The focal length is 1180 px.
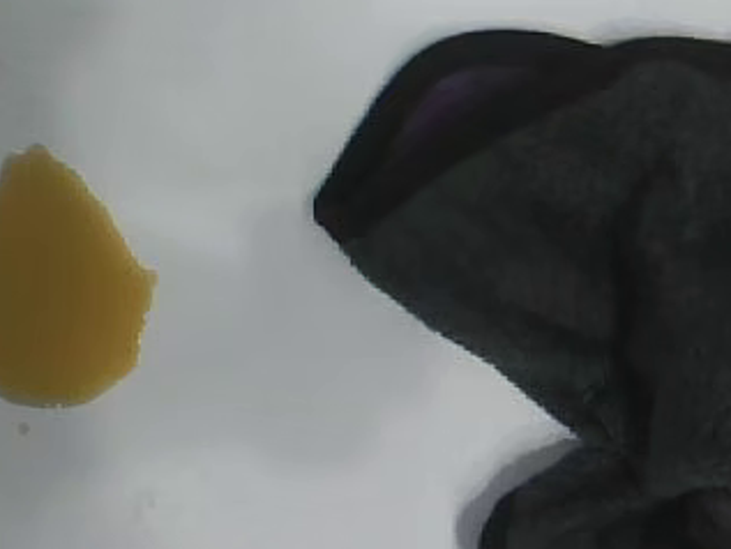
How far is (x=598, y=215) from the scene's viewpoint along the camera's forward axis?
24.9 centimetres

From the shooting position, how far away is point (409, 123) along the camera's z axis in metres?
0.257

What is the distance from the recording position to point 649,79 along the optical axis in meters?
0.248

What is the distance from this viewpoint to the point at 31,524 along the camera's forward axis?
10.38 inches

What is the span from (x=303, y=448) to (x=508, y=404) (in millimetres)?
45

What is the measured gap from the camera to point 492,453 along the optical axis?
0.827 ft

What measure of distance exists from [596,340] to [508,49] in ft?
0.208

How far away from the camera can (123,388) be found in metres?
0.263

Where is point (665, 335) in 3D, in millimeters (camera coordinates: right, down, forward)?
(58, 12, 237)

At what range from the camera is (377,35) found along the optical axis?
26.0 centimetres

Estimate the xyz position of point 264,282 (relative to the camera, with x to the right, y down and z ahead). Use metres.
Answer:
(-0.022, 0.002, 0.260)

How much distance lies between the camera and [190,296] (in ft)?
0.860

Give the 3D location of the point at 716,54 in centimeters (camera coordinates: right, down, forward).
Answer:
(6.9, -4.4, 24.9)

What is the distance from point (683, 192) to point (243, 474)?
0.108 metres

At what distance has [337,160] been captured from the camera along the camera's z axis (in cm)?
25.9

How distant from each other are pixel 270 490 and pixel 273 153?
7.4cm

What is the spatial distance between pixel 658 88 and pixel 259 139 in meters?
0.083

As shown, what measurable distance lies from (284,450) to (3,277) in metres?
0.077
